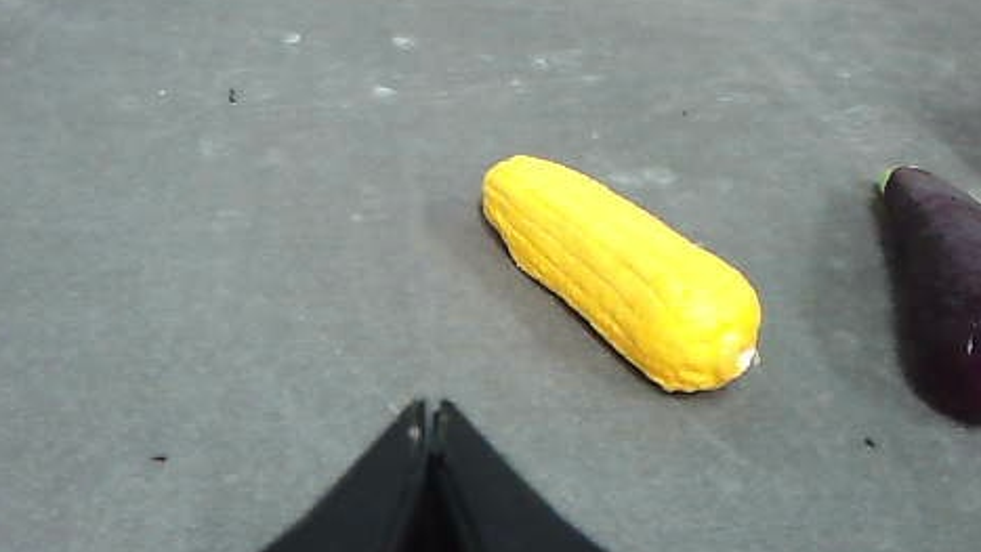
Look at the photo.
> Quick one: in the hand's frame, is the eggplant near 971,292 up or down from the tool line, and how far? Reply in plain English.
It's 2.2 in down in the gripper's frame.
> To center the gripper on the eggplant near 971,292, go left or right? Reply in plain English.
Going by the photo, right.
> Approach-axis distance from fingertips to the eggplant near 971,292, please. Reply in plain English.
About 7.0 in, forward only.
